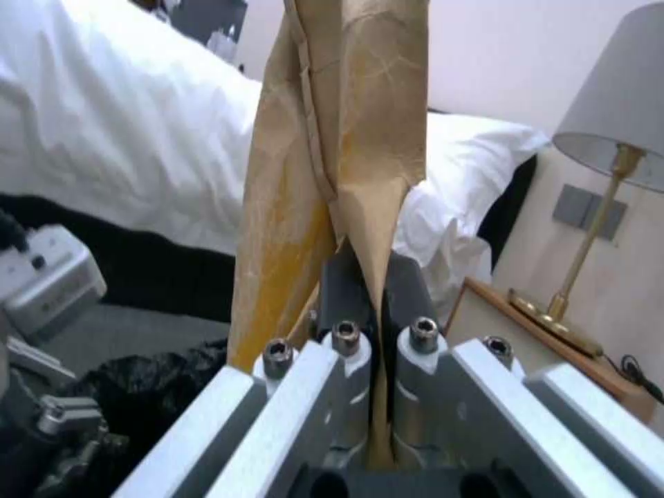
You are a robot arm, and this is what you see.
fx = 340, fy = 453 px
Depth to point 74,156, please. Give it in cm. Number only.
45.2
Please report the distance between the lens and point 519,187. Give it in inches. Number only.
46.6
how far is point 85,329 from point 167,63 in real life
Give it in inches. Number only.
14.1
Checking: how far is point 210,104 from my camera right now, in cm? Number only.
54.0
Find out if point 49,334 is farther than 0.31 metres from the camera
No.
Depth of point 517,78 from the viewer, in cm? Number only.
127.2
